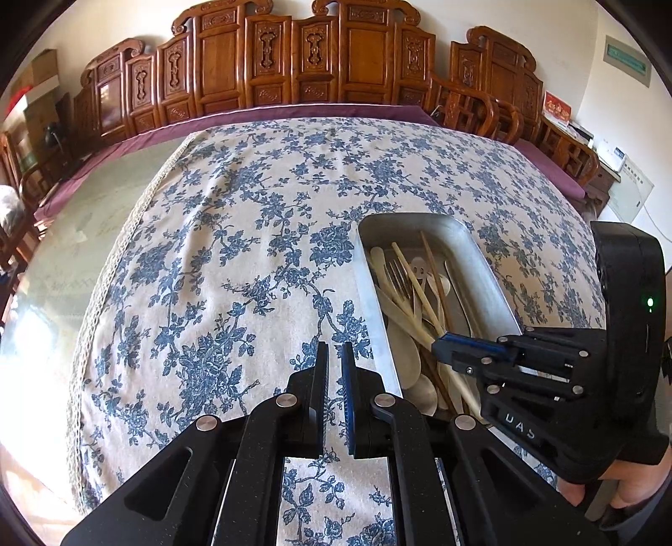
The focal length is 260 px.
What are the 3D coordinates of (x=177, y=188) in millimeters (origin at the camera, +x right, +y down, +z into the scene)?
(-273, -168, 364)

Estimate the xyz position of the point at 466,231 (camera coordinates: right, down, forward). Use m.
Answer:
(0.139, -0.058, 0.246)

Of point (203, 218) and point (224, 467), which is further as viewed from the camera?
point (203, 218)

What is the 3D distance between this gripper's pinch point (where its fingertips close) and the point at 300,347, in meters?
0.098

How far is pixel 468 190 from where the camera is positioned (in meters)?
0.392

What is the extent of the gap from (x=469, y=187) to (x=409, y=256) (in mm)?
255

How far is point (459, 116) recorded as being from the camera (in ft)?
2.621

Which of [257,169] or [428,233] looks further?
[257,169]

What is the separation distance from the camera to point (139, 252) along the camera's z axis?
277 mm

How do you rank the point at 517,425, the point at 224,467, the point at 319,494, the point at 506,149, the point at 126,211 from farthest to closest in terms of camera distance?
1. the point at 506,149
2. the point at 126,211
3. the point at 319,494
4. the point at 517,425
5. the point at 224,467

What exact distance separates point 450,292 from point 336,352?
0.140 metres

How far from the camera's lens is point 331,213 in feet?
1.077

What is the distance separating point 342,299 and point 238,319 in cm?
10.3

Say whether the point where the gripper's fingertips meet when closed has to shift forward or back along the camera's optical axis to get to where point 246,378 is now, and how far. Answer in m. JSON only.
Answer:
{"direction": "forward", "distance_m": 0.072}

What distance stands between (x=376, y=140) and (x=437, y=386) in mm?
487

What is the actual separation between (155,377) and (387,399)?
22.5 cm

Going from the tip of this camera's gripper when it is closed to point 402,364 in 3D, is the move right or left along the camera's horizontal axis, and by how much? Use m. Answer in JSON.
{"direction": "right", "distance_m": 0.054}

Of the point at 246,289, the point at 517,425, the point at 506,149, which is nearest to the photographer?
the point at 517,425

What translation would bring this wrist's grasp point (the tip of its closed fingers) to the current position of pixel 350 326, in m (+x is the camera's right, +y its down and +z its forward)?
(0.014, 0.002, 0.107)

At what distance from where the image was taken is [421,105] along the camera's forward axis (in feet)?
3.407

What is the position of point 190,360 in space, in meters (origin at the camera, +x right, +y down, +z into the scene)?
(-0.134, 0.069, 0.205)

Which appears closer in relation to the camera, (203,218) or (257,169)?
(203,218)

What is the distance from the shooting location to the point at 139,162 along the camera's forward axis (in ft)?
1.467

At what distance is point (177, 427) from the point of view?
16.6 centimetres

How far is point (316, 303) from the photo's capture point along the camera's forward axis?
0.249m

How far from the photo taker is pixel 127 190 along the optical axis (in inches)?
14.77

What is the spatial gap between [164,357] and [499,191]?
59.0 centimetres
